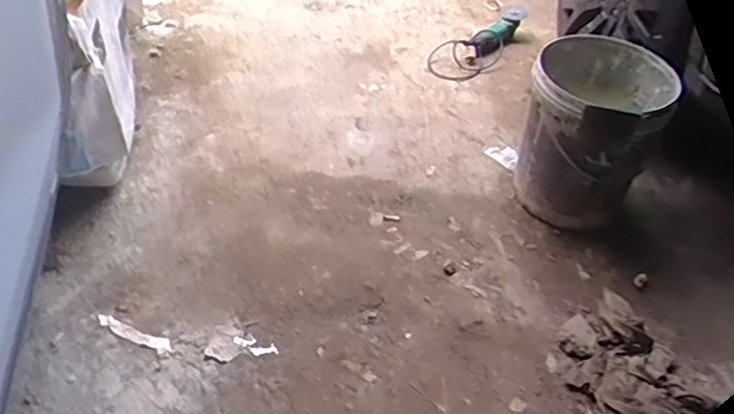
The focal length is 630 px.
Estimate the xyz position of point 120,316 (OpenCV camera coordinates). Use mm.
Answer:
(-473, 209, 1209)

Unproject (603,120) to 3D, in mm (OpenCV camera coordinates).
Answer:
(454, -167, 1208)

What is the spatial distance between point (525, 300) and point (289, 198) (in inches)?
23.27

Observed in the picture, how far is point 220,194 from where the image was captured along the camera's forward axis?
1489 millimetres

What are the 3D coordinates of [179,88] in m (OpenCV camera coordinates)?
(-0.534, -0.336, 1.790)

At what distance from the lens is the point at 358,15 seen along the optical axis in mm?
2162

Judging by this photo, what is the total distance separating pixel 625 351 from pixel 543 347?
0.483ft

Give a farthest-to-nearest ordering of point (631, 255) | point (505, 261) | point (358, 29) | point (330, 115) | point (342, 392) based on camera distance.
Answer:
point (358, 29), point (330, 115), point (631, 255), point (505, 261), point (342, 392)

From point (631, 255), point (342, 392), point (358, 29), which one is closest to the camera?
point (342, 392)

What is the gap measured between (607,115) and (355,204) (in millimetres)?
594

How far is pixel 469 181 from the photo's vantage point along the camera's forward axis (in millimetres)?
1559

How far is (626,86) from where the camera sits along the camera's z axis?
1401 millimetres

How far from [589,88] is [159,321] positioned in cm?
105.4

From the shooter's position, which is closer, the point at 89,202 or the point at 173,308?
the point at 173,308

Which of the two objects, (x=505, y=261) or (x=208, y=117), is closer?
(x=505, y=261)

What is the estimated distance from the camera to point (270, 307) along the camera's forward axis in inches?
49.41

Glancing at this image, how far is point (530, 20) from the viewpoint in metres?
1.994

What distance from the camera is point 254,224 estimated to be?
144.1 centimetres

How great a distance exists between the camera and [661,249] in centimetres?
155.3

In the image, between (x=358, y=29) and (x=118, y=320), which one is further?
(x=358, y=29)

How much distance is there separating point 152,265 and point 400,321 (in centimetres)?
52.8

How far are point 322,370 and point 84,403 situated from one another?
0.413m

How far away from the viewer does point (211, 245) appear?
4.500ft
